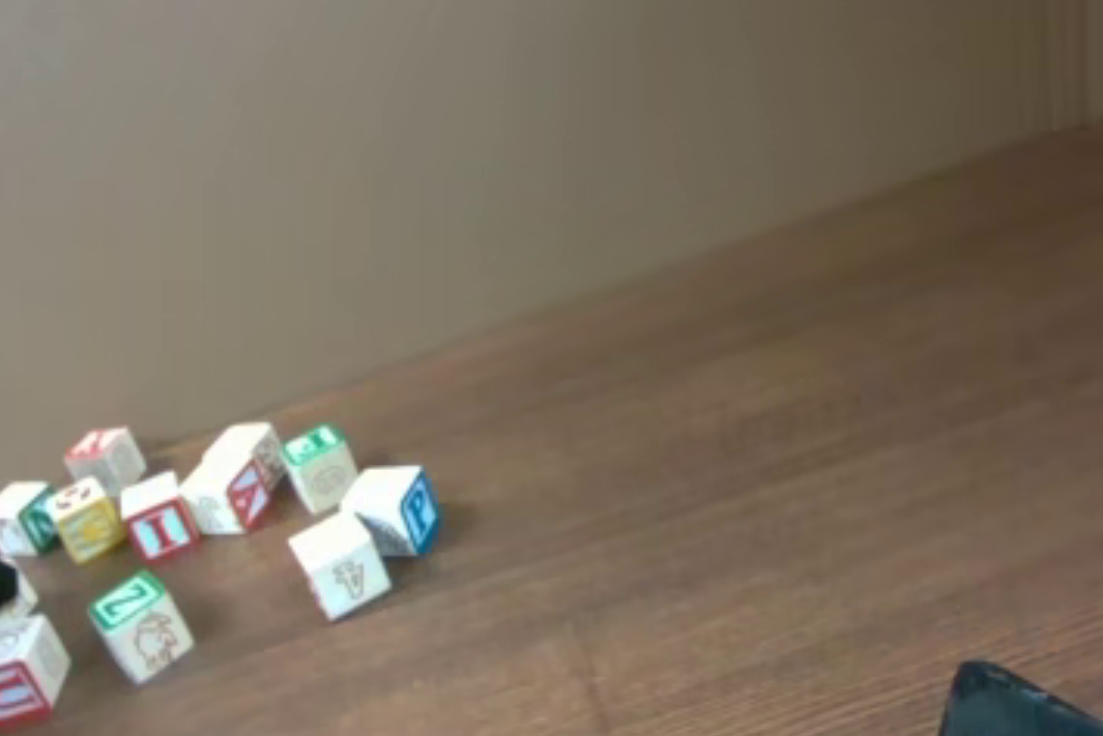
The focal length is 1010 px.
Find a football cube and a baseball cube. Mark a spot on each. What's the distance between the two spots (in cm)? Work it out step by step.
Football cube: at (17, 666), depth ≈ 42.2 cm
Baseball cube: at (135, 616), depth ≈ 42.8 cm
Gap in the image plane ≈ 5.2 cm
Depth gap = 42.8 − 42.2 = 0.6 cm
Distance = √(gap in the image plane² + depth gap²) = √(5.2² + 0.6²) = 5.2 cm
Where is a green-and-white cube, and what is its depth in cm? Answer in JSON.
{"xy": [315, 451], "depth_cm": 50.3}
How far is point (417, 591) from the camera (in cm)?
43.3
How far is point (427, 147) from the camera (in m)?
0.60
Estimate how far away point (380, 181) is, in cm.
60.6
